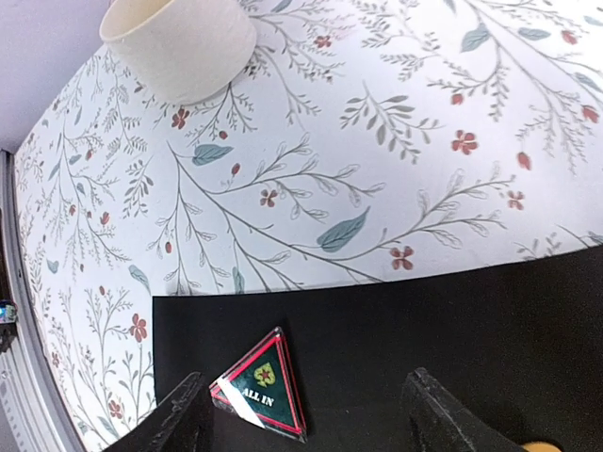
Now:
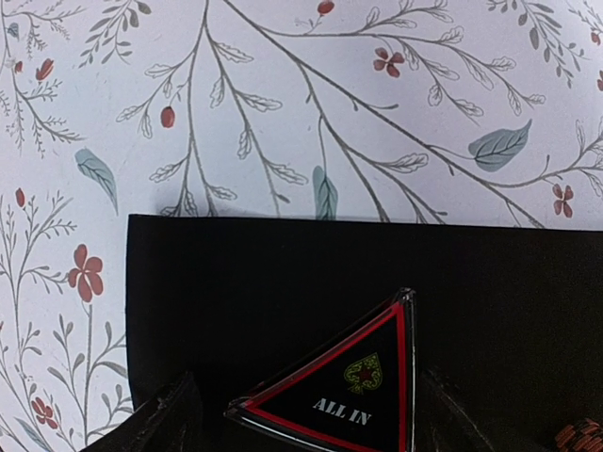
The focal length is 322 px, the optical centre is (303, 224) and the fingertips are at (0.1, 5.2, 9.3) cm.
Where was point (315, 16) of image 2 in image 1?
[230, 177]
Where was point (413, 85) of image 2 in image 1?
[282, 209]
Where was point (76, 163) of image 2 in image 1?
[129, 272]
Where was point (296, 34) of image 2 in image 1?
[221, 192]
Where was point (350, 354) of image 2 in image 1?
[255, 363]
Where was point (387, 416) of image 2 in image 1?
[282, 400]
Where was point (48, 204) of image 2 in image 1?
[117, 294]
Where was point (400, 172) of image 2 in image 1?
[275, 264]
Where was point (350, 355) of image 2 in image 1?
[255, 364]
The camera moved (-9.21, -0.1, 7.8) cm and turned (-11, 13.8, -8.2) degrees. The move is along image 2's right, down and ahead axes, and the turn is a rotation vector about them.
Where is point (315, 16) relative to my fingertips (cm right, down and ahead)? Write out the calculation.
Match in image 1: (230, 177)
Lens distortion: large, but it has little effect on this depth
Without the rotation = (230, 177) rotated by (11, -13.8, 8.2) degrees = (149, 86)
Parallax in x = 149 - 315 = -166 px
Pixels from centre = 149 - 303 = -154 px
Depth = (focal length * move right - pixels from centre * move ahead) / parallax = (322 * (-9.21) - (-154) * 7.8) / (-166) = (-2965.62 - (-1201.2)) / (-166) = -1764.42 / (-166) = 10.6 cm
Right of the camera ~ 0.5 cm
Down from the camera ~ -8.0 cm
Offset = (right, down, depth) - fingertips = (0.5, -8.0, 10.6) - (0.1, 5.2, 9.3) = (0.4, -13.2, 1.3) cm
Would closing now pinch that exact spot? no
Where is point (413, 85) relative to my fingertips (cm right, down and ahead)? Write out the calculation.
Match in image 1: (282, 209)
Lens distortion: large, but it has little effect on this depth
Without the rotation = (282, 209) rotated by (11, -13.8, 8.2) degrees = (207, 134)
Parallax in x = 207 - 413 = -206 px
Pixels from centre = 207 - 303 = -96 px
Depth = (focal length * move right - pixels from centre * move ahead) / parallax = (322 * (-9.21) - (-96) * 7.8) / (-206) = (-2965.62 - (-748.8)) / (-206) = -2216.82 / (-206) = 10.8 cm
Right of the camera ~ 4.1 cm
Down from the camera ~ -5.2 cm
Offset = (right, down, depth) - fingertips = (4.1, -5.2, 10.8) - (0.1, 5.2, 9.3) = (4.0, -10.4, 1.5) cm
Would closing now pinch that exact spot? no
